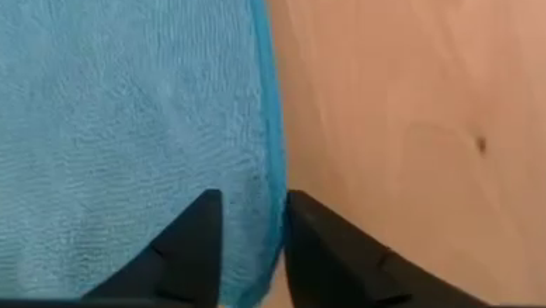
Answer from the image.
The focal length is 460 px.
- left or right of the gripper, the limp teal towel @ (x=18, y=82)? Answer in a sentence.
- To line up with the limp teal towel, the gripper must shift left.
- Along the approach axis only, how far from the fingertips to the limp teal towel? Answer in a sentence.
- To be level with the limp teal towel, the gripper must still advance 5.7 centimeters.
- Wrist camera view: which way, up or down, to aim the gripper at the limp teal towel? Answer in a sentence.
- Going by the hand-eye camera, the hand must shift toward the limp teal towel up.
